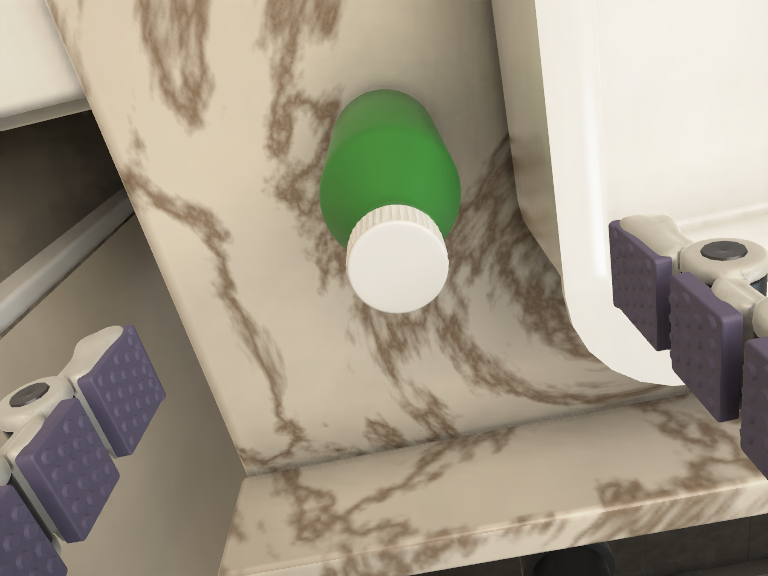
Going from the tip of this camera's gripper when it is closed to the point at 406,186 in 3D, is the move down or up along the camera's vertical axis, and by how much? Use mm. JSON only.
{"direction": "up", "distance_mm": 42}

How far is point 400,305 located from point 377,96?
0.513ft

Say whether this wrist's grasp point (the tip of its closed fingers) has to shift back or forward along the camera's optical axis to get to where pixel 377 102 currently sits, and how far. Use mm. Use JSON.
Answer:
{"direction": "forward", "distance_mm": 142}

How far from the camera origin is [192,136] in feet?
1.129

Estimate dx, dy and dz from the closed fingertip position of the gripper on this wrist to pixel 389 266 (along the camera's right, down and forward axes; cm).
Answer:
(0.4, -1.3, 3.6)

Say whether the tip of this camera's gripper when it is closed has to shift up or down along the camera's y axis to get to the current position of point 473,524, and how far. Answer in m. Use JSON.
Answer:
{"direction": "down", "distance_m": 0.138}

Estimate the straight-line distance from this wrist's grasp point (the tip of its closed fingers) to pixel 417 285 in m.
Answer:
0.042

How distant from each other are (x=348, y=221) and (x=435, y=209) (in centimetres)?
3.2

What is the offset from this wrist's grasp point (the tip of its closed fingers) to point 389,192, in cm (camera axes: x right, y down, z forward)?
(0.4, -4.0, 6.2)

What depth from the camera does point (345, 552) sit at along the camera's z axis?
37.0 centimetres

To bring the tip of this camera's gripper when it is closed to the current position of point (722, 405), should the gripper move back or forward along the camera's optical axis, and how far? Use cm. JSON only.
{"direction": "back", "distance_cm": 4.5}

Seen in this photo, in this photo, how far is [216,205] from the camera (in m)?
0.362

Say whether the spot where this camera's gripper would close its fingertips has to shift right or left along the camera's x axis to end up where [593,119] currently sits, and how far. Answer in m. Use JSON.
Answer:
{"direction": "right", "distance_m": 0.078}

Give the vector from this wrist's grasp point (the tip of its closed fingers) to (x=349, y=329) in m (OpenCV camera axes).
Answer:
(-0.020, 0.022, 0.252)

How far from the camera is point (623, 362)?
263 millimetres

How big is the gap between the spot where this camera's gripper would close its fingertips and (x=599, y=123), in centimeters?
12.6

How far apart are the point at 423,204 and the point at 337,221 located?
0.124ft

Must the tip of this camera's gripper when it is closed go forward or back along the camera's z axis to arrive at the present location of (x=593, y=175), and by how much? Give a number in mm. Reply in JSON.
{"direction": "forward", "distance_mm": 76}

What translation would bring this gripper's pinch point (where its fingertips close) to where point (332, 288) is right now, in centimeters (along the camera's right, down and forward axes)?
(-3.1, -0.6, 23.9)

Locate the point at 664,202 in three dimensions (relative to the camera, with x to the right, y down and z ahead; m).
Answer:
(0.165, -0.050, 0.354)
